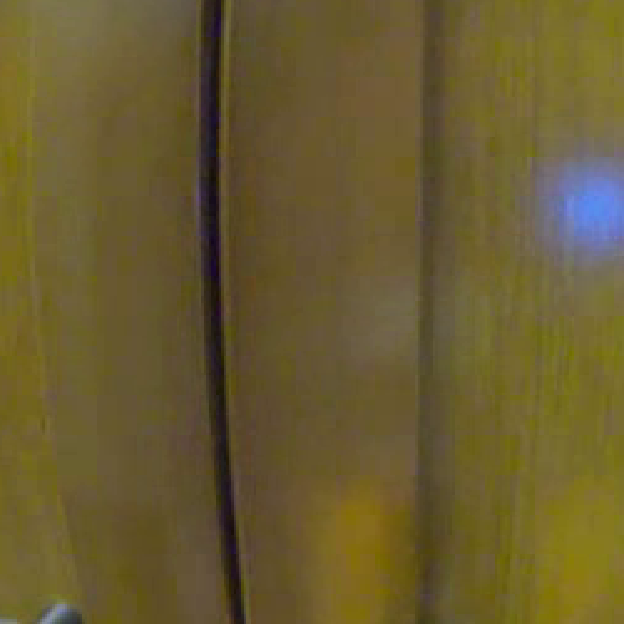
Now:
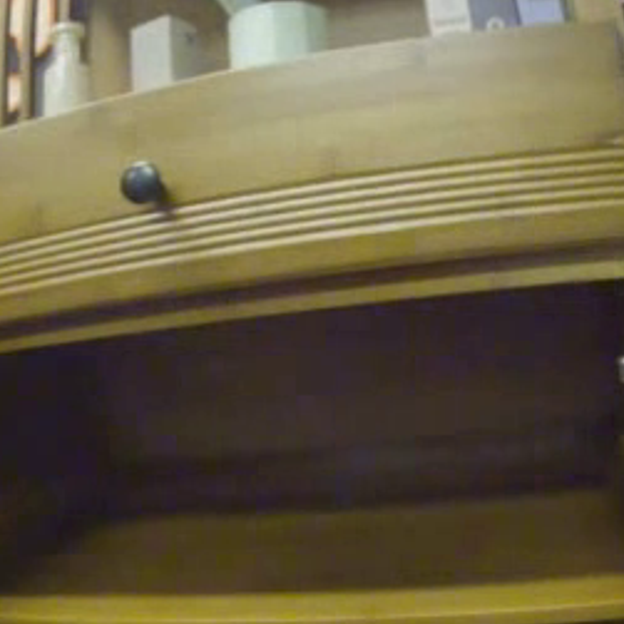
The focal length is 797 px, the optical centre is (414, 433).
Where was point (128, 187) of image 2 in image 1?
moved
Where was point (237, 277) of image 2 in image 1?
moved
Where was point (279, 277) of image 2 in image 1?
moved
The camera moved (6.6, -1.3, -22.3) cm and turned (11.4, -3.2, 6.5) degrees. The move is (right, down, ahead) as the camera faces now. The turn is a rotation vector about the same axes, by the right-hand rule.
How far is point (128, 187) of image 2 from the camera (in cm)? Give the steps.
Same point in image 1: it moved, so can't triangulate
Depth ≈ 21.4 cm
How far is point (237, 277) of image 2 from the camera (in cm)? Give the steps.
Same point in image 1: it moved, so can't triangulate
Depth ≈ 22.1 cm
